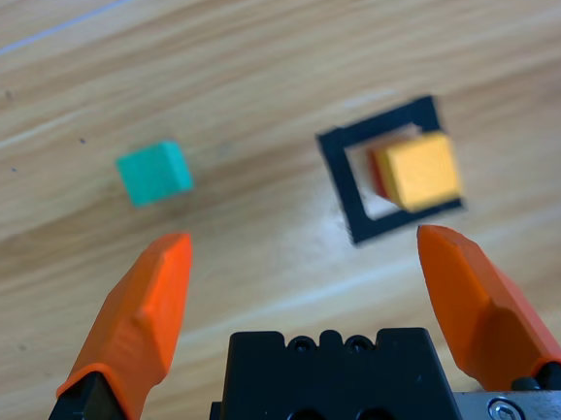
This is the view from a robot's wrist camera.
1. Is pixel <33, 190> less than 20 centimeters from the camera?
Nope.
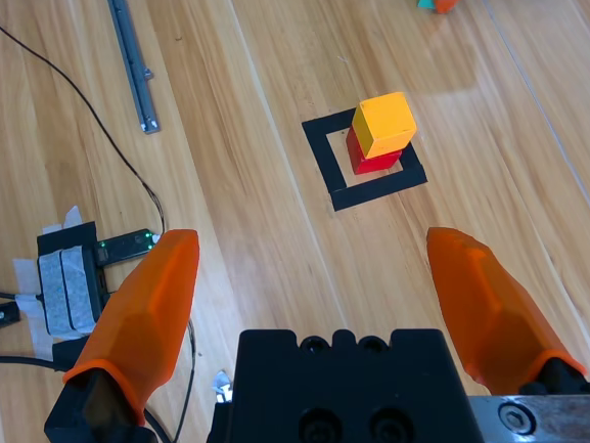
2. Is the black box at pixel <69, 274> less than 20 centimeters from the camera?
Nope.
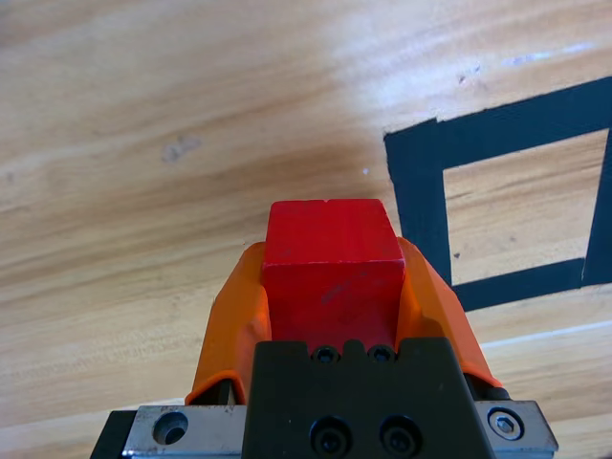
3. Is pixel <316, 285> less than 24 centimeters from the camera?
Yep.
